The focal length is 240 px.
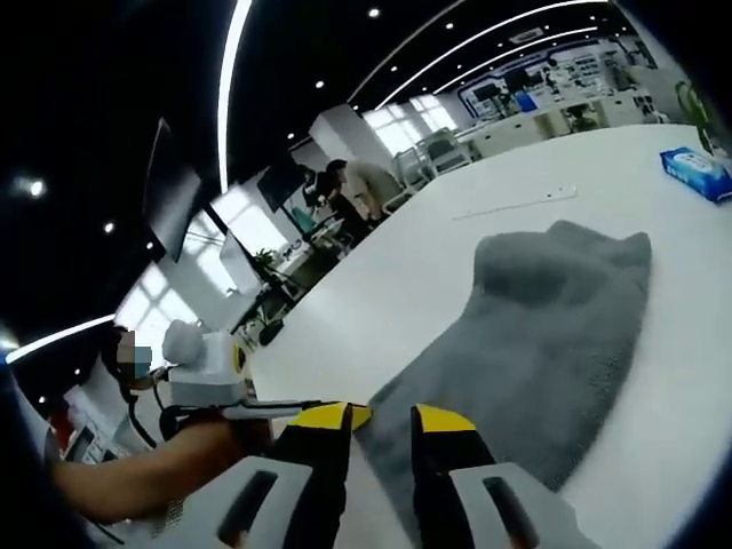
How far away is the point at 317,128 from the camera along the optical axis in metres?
3.652

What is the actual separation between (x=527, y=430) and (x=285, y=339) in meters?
0.584

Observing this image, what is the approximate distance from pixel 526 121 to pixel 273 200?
100.63 inches

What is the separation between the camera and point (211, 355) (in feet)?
0.519

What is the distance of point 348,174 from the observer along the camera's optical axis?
192.2 cm

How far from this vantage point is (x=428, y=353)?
240mm

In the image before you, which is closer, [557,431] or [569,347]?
[557,431]

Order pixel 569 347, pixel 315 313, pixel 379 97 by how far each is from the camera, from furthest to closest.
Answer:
pixel 379 97
pixel 315 313
pixel 569 347

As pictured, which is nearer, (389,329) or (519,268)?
(519,268)

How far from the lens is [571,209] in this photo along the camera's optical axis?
27.4cm

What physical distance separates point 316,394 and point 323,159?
5150mm

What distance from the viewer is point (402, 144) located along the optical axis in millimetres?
4998

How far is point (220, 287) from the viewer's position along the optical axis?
363.0 cm

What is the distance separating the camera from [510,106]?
11.349 feet

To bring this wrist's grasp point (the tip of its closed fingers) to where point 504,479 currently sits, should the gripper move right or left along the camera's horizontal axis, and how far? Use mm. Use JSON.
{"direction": "right", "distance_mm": 25}

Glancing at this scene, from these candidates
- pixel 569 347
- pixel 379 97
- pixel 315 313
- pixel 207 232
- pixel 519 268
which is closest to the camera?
pixel 569 347

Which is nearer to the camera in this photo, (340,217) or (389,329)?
(389,329)

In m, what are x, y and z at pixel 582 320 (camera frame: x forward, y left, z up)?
(0.144, -0.168, -0.022)

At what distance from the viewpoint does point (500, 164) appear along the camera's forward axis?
0.689m

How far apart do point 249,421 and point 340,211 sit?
2411 mm

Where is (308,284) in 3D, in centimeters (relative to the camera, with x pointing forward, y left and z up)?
(234.1, 69.0, 9.5)

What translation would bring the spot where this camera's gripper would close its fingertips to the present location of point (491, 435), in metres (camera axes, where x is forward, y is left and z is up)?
(0.014, -0.072, -0.049)

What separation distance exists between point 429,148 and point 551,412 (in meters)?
2.887

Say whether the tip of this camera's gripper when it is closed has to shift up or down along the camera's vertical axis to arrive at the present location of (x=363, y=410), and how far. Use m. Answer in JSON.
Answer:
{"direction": "down", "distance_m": 0.059}

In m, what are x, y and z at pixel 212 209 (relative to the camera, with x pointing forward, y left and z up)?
(0.750, 0.653, 0.332)

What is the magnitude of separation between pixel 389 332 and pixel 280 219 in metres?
4.448

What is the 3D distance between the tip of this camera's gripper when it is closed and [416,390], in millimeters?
98
